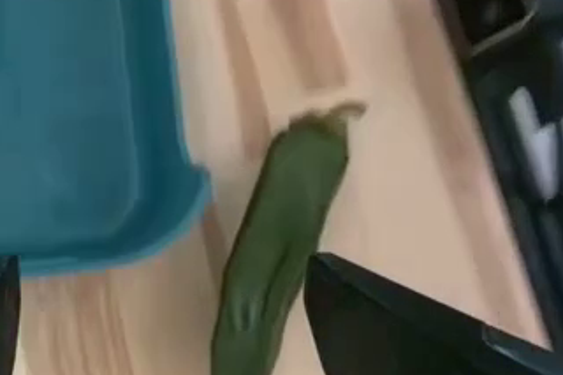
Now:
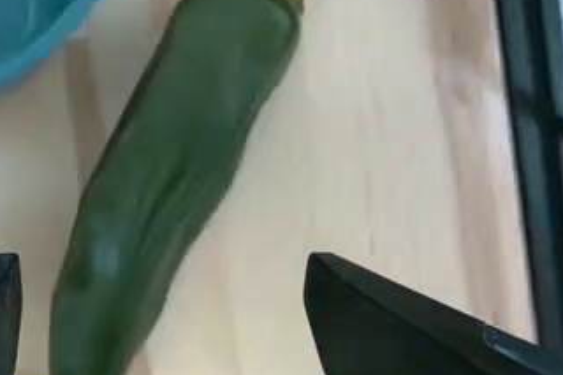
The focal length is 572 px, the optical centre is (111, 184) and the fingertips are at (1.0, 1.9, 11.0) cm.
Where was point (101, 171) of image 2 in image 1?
[234, 256]
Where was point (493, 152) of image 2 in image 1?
[492, 221]
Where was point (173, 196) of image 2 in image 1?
[283, 268]
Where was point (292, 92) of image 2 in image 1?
[351, 197]
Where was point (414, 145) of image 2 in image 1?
[438, 224]
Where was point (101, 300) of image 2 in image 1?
[245, 342]
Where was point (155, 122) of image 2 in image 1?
[267, 218]
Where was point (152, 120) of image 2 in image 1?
[265, 218]
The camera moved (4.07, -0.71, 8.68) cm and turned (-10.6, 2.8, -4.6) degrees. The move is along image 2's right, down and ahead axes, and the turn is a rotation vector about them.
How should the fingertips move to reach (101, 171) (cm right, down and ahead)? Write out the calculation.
Match in image 1: (234, 256)
Lens distortion: small
Corrected for the turn = (234, 256) rotated by (10.6, -2.8, 4.6) degrees = (202, 158)
Disparity in x = 202 − 101 = 101 px
Pixels from centre = 202 − 111 = 91 px
Depth = (focal length × move right − pixels from centre × move ahead) / disparity = (572 × 4.07 − 91 × 8.68) / 101 = (2328.04 − 789.88) / 101 = 1538.16 / 101 = 15.2 cm
Right of the camera = (x − centre x) × depth / focal length = (101 − 111) × 15.2 / 572 = -0.3 cm
Down from the camera = (y − centre y) × depth / focal length = (171 − 184) × 15.2 / 572 = -0.3 cm
Offset = (right, down, depth) − fingertips = (-0.3, -0.3, 15.2) − (1.0, 1.9, 11.0) = (-1.3, -2.2, 4.2) cm
Is that point where the fingertips would close? no
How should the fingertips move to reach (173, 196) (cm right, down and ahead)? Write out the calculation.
Match in image 1: (283, 268)
Lens distortion: small
Corrected for the turn = (283, 268) rotated by (10.6, -2.8, 4.6) degrees = (248, 173)
Disparity in x = 248 − 173 = 75 px
Pixels from centre = 248 − 111 = 137 px
Depth = (focal length × move right − pixels from centre × move ahead) / disparity = (572 × 4.07 − 137 × 8.68) / 75 = (2328.04 − 1189.16) / 75 = 1138.88 / 75 = 15.2 cm
Right of the camera = (x − centre x) × depth / focal length = (173 − 111) × 15.2 / 572 = 1.6 cm
Down from the camera = (y − centre y) × depth / focal length = (196 − 184) × 15.2 / 572 = 0.3 cm
Offset = (right, down, depth) − fingertips = (1.6, 0.3, 15.2) − (1.0, 1.9, 11.0) = (0.6, -1.6, 4.2) cm
Is that point where the fingertips would close? no
